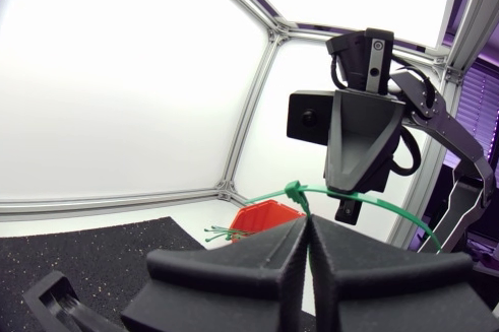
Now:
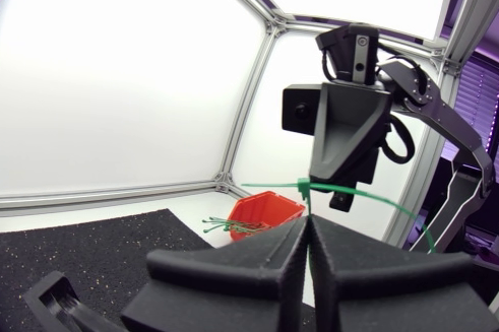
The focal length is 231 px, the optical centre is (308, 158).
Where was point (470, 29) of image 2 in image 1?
[472, 37]
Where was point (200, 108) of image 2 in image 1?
[203, 116]
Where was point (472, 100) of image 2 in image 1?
[474, 105]
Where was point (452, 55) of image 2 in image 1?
[454, 63]
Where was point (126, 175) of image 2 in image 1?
[128, 182]
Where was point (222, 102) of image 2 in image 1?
[224, 110]
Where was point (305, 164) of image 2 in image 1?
[311, 174]
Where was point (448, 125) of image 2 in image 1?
[452, 137]
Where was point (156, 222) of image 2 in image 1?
[157, 230]
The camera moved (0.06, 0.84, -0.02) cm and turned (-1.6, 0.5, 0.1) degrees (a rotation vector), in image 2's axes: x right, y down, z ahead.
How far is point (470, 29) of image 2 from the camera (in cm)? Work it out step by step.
In image 1: (472, 37)
Lens distortion: too large to triangulate
Depth ≈ 40.7 cm
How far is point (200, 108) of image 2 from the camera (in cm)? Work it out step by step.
In image 1: (203, 116)
Lens distortion: too large to triangulate
Depth ≈ 74.7 cm
